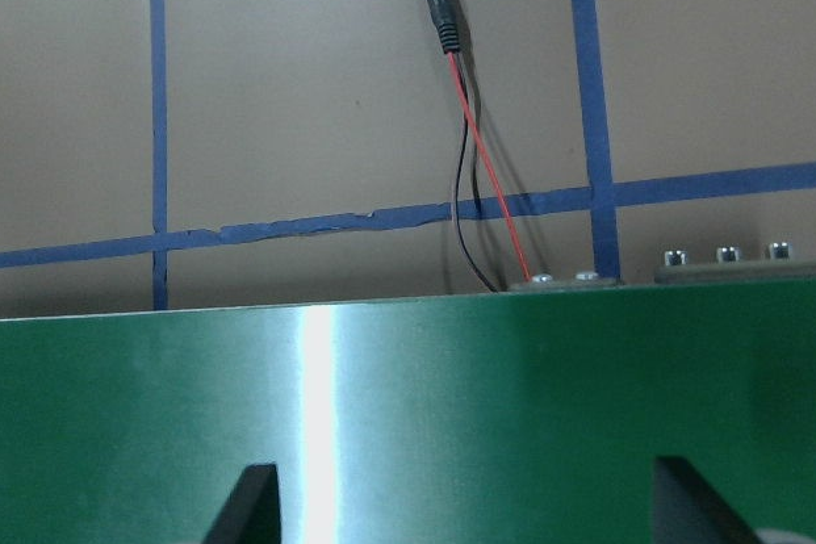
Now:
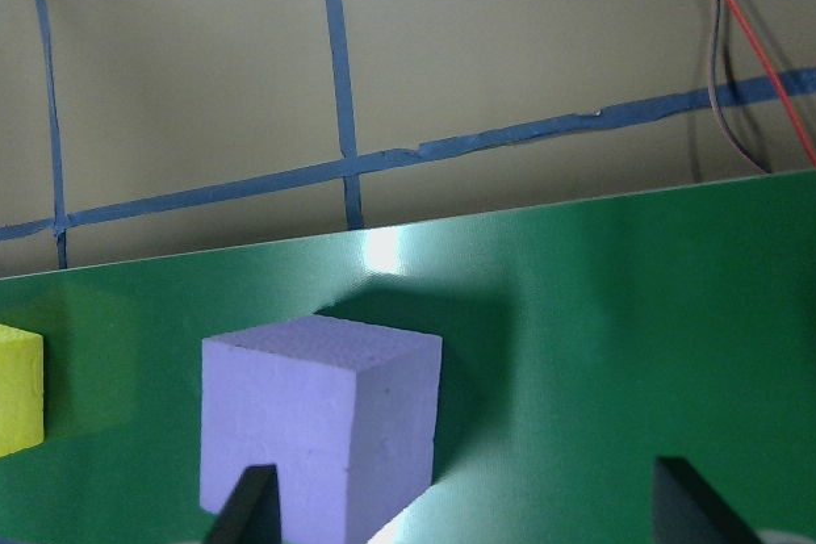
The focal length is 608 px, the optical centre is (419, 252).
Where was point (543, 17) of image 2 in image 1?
[332, 123]
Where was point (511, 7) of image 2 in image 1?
[307, 110]
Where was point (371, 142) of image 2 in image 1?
[179, 221]
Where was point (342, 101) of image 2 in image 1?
[158, 180]
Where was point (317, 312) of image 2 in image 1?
hidden
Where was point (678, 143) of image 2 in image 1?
[433, 249]
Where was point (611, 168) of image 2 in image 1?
[378, 266]
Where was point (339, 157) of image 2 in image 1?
[151, 232]
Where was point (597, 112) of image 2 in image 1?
[370, 213]
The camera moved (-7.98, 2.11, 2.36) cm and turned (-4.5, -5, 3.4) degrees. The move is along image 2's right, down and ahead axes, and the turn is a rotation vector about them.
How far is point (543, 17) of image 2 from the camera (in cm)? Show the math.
Same point in image 1: (332, 123)
Lens distortion: small
Corrected for the turn = (332, 123) rotated by (4.5, 5, -3.4) degrees = (375, 78)
Parallax in x = 375 - 543 = -168 px
Pixels from centre = 375 - 419 = -44 px
Depth = (focal length * move right - pixels from centre * move ahead) / parallax = (608 * (-7.98) - (-44) * 2.36) / (-168) = (-4851.84 - (-103.84)) / (-168) = -4748 / (-168) = 28.3 cm
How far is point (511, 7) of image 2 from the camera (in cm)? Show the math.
Same point in image 1: (307, 110)
Lens distortion: small
Corrected for the turn = (307, 110) rotated by (4.5, 5, -3.4) degrees = (350, 66)
Parallax in x = 350 - 511 = -161 px
Pixels from centre = 350 - 419 = -69 px
Depth = (focal length * move right - pixels from centre * move ahead) / parallax = (608 * (-7.98) - (-69) * 2.36) / (-161) = (-4851.84 - (-162.84)) / (-161) = -4689 / (-161) = 29.1 cm
